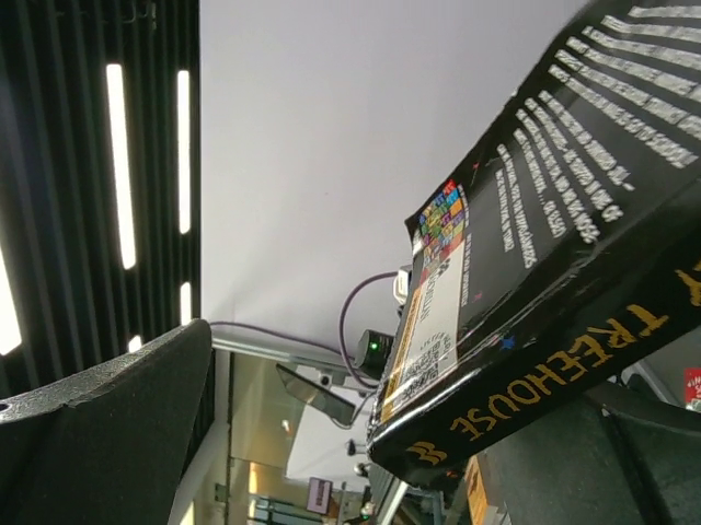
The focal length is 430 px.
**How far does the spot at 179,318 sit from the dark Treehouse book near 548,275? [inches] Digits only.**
144.3

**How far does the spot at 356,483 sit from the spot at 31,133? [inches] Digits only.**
135.6

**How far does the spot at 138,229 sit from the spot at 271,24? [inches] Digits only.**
87.6

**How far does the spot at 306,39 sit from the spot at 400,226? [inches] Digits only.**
16.2

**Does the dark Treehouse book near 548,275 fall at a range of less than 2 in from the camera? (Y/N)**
N

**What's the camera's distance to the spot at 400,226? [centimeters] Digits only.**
93.8

